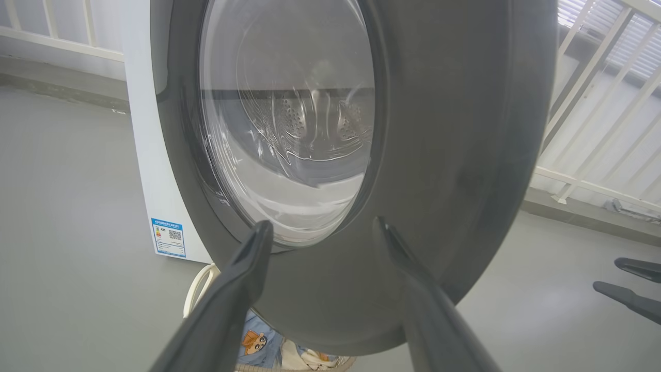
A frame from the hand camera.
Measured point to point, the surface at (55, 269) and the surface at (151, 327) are 26.3 cm apart.
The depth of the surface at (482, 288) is 79.0 cm.
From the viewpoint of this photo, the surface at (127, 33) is 35.0 cm away.
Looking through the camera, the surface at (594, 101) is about 113.9 cm away.
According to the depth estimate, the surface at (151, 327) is 47.8 cm from the camera.
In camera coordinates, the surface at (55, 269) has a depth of 51.4 cm.
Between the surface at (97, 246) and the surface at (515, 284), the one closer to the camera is the surface at (97, 246).
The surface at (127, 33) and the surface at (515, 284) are 119.5 cm apart.
